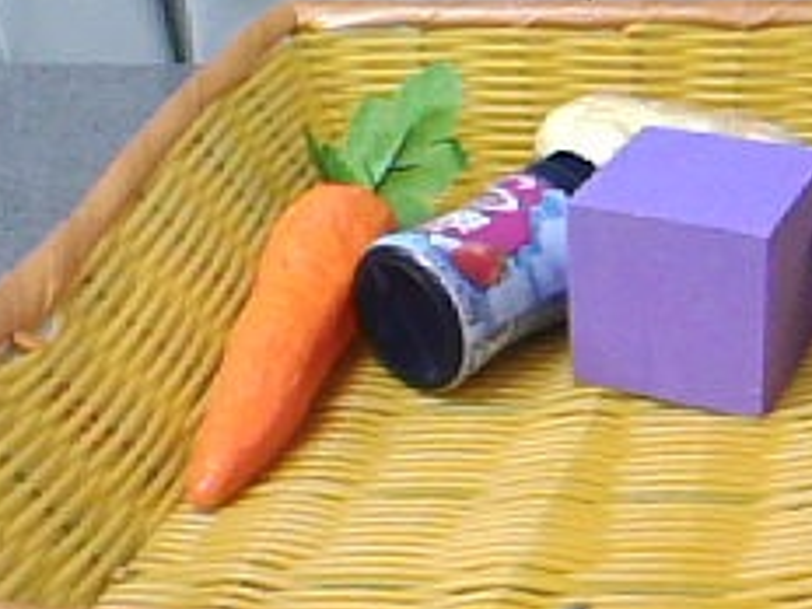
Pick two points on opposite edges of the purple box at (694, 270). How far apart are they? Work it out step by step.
Physical size ~ 8.0 cm
Opposite edges: (677, 401), (713, 134)
Size in the image = sqrt((713 - 677)**2 + (401 - 134)**2) = 269 px
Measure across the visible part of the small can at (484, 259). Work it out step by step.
Physical size ~ 4.1 cm
Opposite edges: (460, 211), (522, 336)
Size in the image = sqrt((522 - 460)**2 + (336 - 211)**2) = 140 px
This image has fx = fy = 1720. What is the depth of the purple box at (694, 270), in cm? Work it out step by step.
Depth = focal length * physical size / size in the image = 1720 * 8.0 / 269 = 51.2 cm
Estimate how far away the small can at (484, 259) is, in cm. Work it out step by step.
Depth = focal length * physical size / size in the image = 1720 * 4.1 / 140 = 50.4 cm
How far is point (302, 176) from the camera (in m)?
0.60
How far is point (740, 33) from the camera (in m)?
0.62
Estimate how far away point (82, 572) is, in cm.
41.7
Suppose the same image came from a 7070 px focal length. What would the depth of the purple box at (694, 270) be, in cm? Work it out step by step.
Depth = focal length * physical size / size in the image = 7070 * 8.0 / 269 = 210.3 cm
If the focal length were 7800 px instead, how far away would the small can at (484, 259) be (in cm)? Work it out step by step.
Depth = focal length * physical size / size in the image = 7800 * 4.1 / 140 = 228.4 cm
